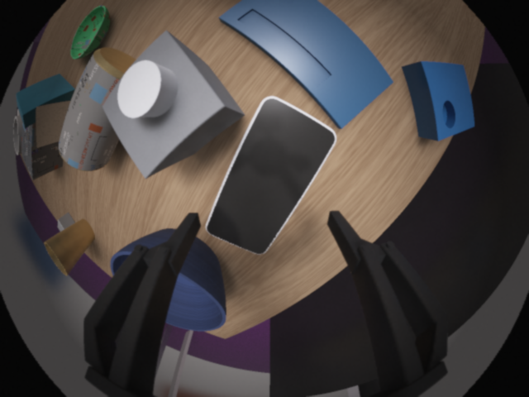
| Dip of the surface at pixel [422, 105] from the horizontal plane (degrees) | 90° |
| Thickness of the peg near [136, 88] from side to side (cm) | 2.8cm |
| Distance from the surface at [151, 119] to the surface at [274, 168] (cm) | 10.9cm |
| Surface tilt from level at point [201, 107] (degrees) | 0° |
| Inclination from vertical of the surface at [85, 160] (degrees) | 36° |
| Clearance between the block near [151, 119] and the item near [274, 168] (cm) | 0.8cm |
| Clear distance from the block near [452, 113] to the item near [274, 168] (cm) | 11.5cm |
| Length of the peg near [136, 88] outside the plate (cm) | 1.6cm |
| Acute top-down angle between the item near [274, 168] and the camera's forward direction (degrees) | 25° |
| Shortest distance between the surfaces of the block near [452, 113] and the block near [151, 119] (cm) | 18.5cm |
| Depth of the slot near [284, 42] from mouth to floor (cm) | 0.3cm |
